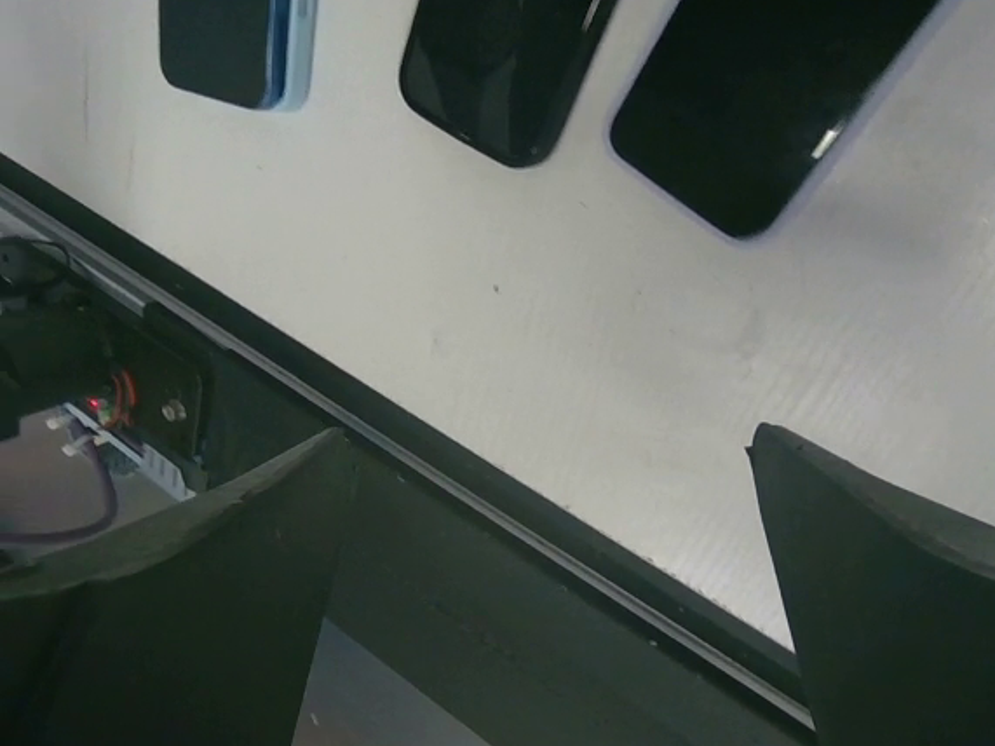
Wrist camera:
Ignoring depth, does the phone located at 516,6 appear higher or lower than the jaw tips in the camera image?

higher

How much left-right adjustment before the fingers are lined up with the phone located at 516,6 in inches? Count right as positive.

-0.6

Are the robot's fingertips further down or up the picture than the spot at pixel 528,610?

up

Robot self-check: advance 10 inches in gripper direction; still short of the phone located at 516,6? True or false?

false

